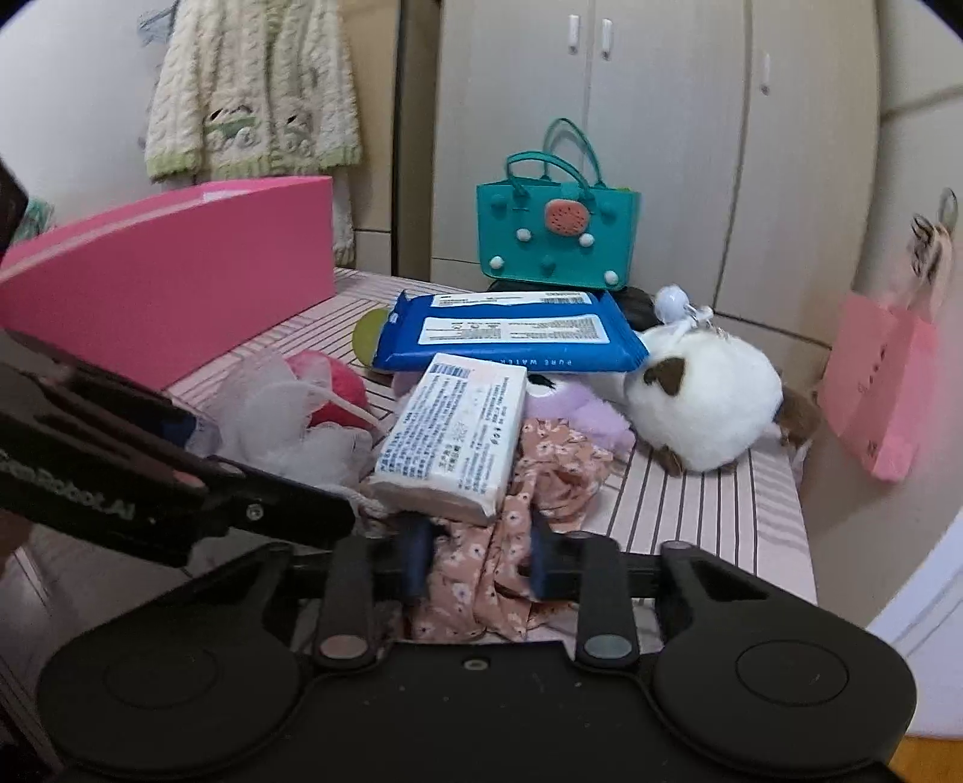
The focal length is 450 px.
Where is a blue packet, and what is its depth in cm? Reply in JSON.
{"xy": [540, 330], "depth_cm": 21.7}
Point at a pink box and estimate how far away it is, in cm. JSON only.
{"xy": [148, 289], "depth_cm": 21.0}
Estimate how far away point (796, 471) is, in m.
0.85
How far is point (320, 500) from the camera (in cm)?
11.2
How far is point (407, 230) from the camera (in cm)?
111.5
